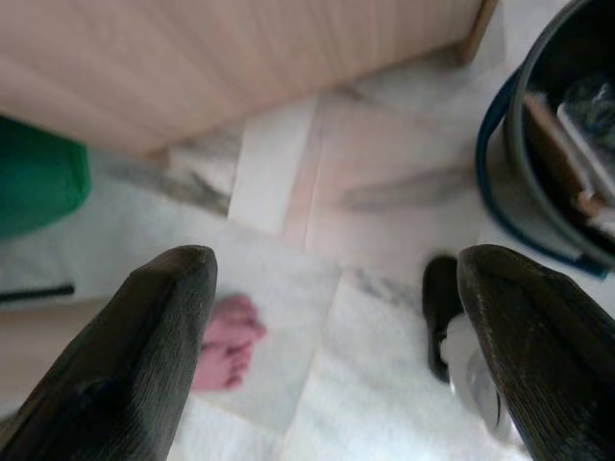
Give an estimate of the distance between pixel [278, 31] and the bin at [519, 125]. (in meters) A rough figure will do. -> Just about 0.27 m.
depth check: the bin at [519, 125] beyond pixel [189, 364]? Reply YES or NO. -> YES
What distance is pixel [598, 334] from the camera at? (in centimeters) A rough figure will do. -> Pixel [598, 334] sits about 6 cm away.
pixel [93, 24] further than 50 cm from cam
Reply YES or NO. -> NO
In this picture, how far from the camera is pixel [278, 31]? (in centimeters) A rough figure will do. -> About 42 cm from the camera.
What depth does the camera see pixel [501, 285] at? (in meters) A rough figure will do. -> Close to 0.08 m.
